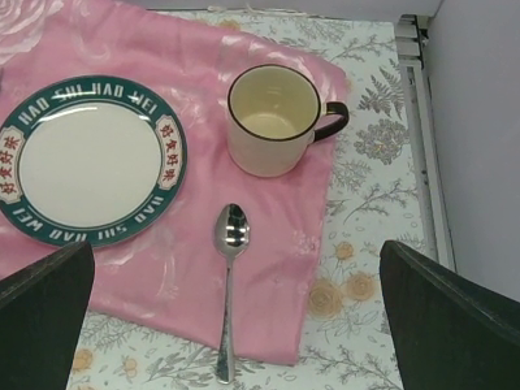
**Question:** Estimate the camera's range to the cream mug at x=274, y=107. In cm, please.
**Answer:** Depth: 55.2 cm.

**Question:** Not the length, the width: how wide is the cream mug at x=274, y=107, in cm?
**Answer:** I'd put it at 10.7 cm.

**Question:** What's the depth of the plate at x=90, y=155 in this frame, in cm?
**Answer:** That's 54.0 cm.

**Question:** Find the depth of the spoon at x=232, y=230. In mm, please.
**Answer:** Depth: 506 mm.

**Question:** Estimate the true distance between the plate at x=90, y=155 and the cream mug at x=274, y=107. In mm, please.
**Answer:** About 203 mm apart.

